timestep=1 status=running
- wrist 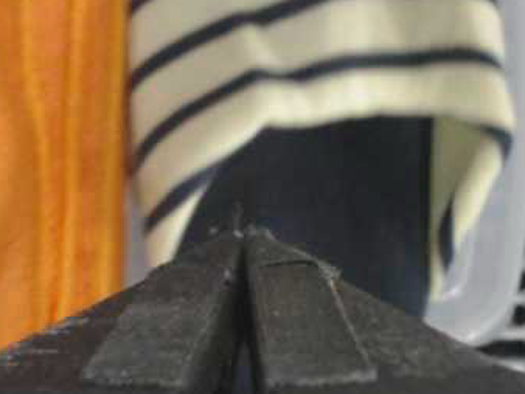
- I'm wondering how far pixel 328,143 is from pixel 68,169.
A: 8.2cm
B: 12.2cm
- A: 8.2cm
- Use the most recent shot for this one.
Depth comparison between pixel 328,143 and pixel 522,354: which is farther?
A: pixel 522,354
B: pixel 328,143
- A: pixel 522,354
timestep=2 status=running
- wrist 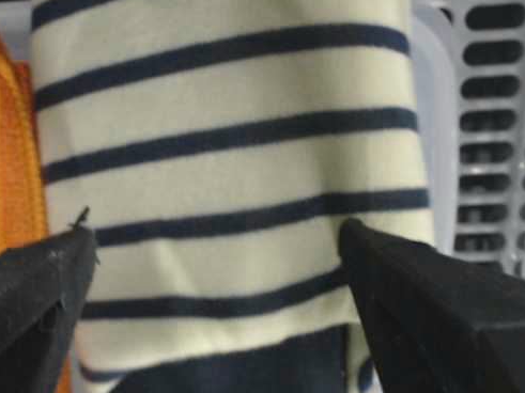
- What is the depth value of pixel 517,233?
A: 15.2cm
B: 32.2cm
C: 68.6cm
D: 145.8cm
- B: 32.2cm
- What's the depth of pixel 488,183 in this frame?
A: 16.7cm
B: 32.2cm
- B: 32.2cm
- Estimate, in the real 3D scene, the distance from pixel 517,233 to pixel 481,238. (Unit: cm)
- 1.8cm
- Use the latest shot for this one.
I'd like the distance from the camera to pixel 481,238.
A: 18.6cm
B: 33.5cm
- B: 33.5cm
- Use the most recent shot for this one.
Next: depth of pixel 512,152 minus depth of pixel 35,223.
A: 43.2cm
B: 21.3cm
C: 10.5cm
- C: 10.5cm
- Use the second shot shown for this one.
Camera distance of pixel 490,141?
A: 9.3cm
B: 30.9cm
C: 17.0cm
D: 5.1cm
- B: 30.9cm
